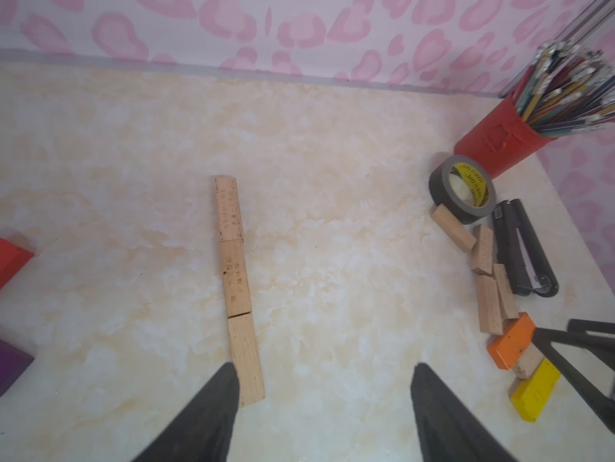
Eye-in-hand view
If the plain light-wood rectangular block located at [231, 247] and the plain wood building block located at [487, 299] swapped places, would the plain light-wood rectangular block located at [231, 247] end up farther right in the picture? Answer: Yes
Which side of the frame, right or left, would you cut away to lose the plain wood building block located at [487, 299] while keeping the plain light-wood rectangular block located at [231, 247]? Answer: Right
